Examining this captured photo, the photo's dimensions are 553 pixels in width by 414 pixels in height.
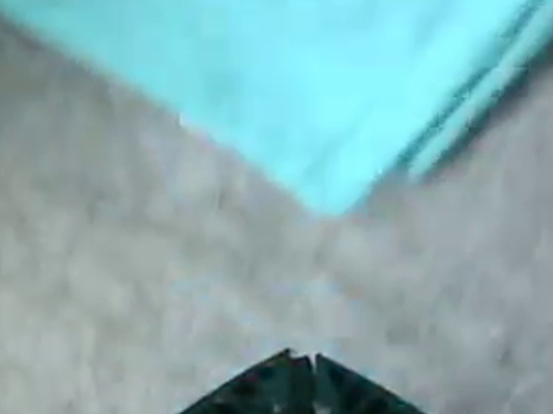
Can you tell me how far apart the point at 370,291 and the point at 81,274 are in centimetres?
7.3

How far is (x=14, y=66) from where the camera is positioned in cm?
19.5

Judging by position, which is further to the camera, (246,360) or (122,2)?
(246,360)

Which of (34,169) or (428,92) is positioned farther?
(34,169)

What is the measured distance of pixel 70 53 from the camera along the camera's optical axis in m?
0.191

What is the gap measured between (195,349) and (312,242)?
48 millimetres

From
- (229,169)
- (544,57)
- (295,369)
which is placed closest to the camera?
(295,369)

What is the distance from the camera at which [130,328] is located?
226 mm

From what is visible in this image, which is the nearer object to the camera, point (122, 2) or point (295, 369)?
point (295, 369)

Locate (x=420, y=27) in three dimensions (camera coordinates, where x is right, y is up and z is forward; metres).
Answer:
(0.029, 0.035, 0.169)

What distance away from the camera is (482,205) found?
0.185 metres

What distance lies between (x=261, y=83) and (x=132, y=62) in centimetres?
2.8

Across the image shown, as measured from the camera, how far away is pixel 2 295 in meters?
0.230

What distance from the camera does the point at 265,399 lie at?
12.1 cm

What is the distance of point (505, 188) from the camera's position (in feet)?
0.598

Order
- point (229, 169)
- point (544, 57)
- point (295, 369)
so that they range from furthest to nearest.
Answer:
1. point (229, 169)
2. point (544, 57)
3. point (295, 369)

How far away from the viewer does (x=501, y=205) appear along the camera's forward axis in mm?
184

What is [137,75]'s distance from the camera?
0.190 meters

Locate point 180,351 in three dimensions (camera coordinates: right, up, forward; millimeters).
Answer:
(-25, -38, 226)

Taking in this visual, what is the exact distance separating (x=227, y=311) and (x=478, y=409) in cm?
7.0

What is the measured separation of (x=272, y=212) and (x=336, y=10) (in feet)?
0.165

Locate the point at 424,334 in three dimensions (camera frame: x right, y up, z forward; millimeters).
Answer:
(36, -31, 206)

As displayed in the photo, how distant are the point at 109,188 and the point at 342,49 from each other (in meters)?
0.067
